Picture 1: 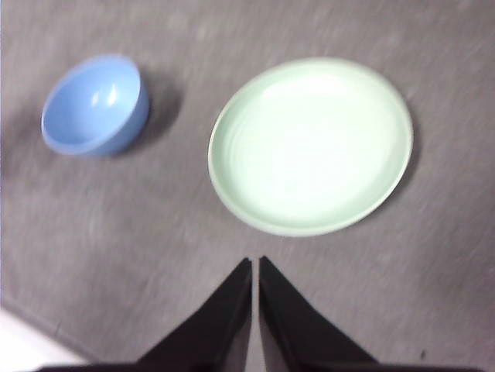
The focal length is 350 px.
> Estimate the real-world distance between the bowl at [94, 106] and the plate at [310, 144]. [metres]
0.294 m.
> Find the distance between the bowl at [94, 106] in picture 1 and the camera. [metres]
0.466 m.
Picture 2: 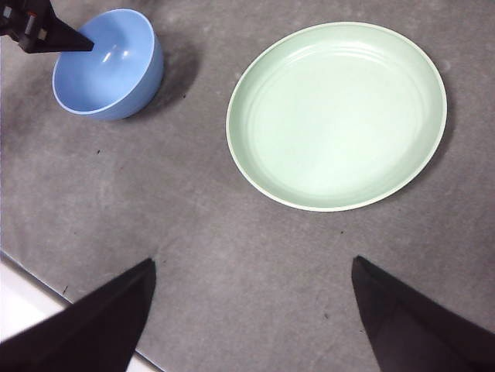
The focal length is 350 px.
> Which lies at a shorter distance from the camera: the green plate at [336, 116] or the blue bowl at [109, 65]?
The green plate.
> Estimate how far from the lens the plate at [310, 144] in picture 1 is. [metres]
0.371 m.
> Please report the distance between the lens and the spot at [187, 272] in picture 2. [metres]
0.334 m.
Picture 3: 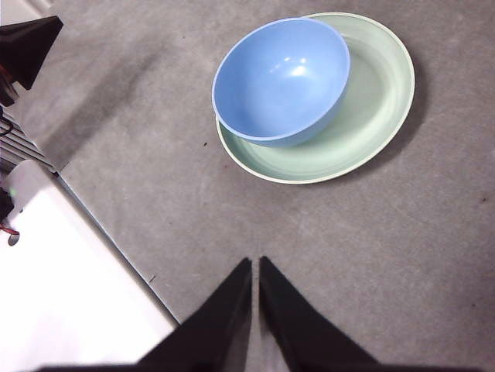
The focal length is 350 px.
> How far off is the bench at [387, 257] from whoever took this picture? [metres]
0.292 m.
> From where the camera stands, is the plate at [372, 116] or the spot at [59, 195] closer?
The plate at [372, 116].
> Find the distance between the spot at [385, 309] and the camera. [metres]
0.278 m.
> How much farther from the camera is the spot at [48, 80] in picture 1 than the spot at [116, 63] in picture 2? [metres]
0.098 m.
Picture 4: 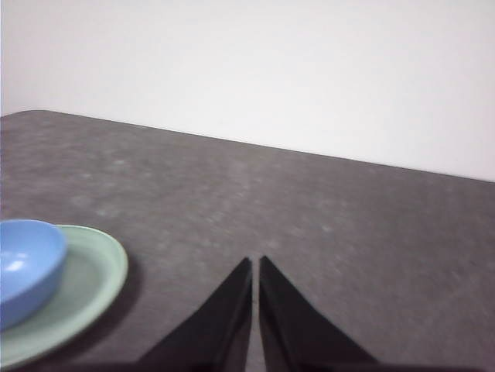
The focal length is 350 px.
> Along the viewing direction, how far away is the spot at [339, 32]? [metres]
0.647 m.
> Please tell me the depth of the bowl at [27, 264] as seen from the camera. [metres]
0.380 m.
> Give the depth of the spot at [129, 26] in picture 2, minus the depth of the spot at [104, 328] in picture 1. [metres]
0.079 m.
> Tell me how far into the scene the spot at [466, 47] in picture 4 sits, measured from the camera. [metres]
0.599 m.
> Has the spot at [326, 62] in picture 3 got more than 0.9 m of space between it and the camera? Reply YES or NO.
NO.
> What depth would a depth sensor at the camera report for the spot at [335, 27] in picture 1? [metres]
0.432 m.
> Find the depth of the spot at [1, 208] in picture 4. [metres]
0.514 m.
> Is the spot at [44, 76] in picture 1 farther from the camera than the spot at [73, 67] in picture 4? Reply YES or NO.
NO.
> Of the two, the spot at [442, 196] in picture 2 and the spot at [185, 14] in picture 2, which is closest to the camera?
The spot at [442, 196] in picture 2.
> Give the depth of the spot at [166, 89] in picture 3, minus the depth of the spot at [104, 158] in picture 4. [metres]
-0.231 m.
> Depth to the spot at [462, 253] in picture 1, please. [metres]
0.292 m.
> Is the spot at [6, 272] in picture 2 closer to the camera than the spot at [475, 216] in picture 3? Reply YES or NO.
NO.
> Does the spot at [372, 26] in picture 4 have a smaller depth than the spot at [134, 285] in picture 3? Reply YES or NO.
NO.
